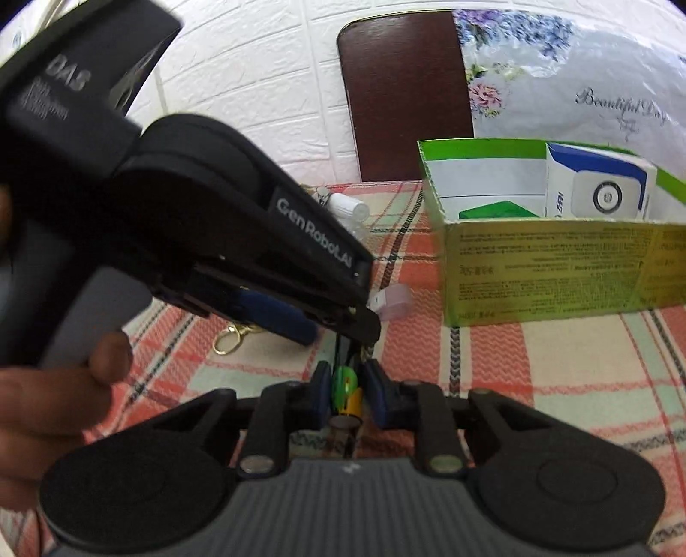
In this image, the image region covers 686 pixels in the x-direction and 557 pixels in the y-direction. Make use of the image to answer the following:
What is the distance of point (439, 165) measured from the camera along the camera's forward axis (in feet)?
1.01

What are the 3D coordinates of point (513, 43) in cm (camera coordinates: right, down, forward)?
(20.3, -31.7, 26.7)

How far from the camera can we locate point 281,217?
7.2 cm

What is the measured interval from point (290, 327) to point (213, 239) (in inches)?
4.00

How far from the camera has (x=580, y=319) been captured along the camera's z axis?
0.16 meters

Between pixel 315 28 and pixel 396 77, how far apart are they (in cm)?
14.7

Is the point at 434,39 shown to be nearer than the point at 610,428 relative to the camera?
No

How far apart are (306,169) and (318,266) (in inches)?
17.72

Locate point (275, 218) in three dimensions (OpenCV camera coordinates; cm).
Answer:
(-1.8, -1.8, 7.1)

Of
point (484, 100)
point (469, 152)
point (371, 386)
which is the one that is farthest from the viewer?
point (484, 100)

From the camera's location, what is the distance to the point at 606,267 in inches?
5.41

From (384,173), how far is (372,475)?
440 millimetres

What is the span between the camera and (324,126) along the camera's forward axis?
43.4 centimetres

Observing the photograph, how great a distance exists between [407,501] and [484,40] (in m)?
0.45

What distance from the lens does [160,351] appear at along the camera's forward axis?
8.14 inches

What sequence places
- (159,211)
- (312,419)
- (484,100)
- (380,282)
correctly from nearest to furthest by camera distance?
(159,211)
(312,419)
(380,282)
(484,100)

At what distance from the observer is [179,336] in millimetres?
217

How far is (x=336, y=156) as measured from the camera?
46.0 cm

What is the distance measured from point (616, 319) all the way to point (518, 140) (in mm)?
219

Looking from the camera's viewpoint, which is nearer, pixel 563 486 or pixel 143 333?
pixel 563 486

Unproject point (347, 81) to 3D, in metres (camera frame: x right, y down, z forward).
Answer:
(-0.006, -0.298, 0.372)

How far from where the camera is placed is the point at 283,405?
8.2cm

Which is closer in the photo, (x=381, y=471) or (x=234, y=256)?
(x=381, y=471)
